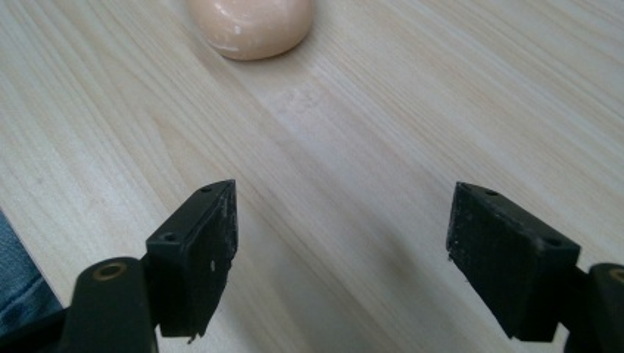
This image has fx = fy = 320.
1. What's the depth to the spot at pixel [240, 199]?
5.2 in.
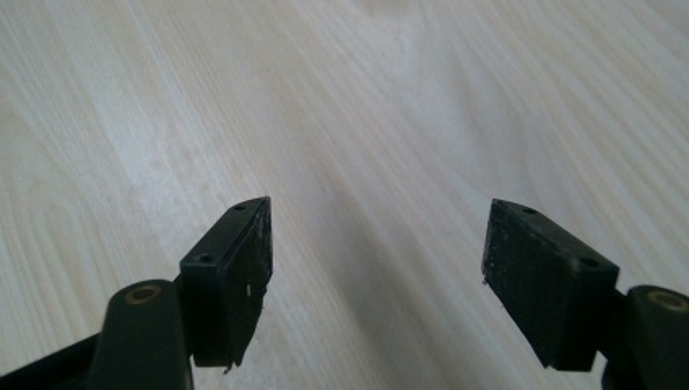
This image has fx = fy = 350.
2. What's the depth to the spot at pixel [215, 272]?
2.6 in.
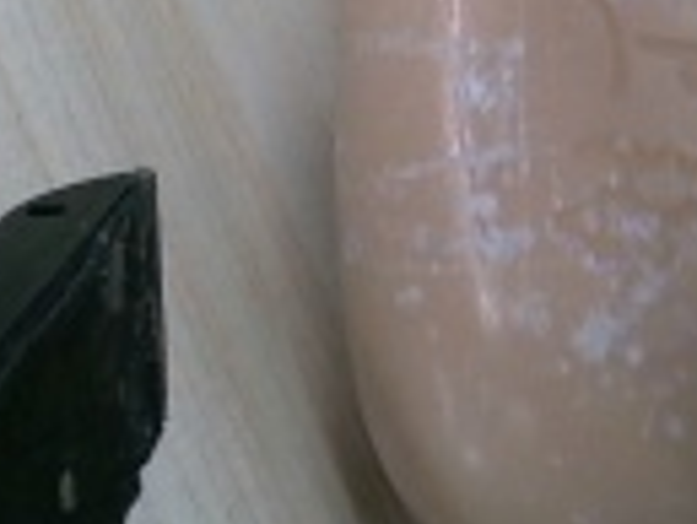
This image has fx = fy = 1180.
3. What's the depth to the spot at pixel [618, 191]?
4.3 in.
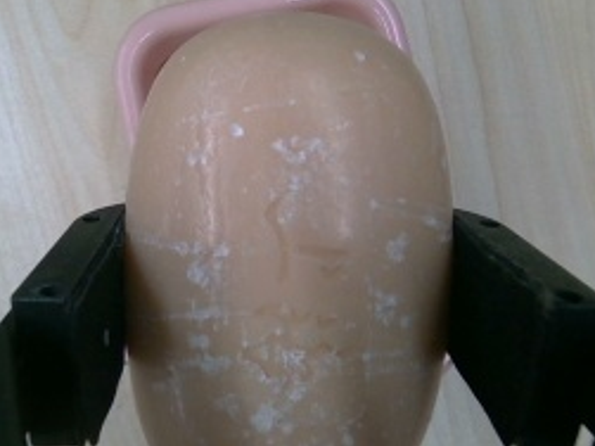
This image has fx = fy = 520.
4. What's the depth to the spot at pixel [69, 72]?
6.5 in.
